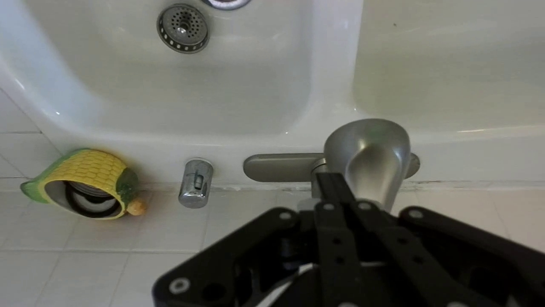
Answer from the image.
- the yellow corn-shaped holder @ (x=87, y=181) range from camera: 42.8 centimetres
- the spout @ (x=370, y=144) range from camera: 17.8 centimetres
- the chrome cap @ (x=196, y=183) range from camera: 45.9 centimetres
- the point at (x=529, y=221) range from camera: 47.4 centimetres
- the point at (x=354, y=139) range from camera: 18.4 centimetres
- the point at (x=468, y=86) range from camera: 46.4 centimetres
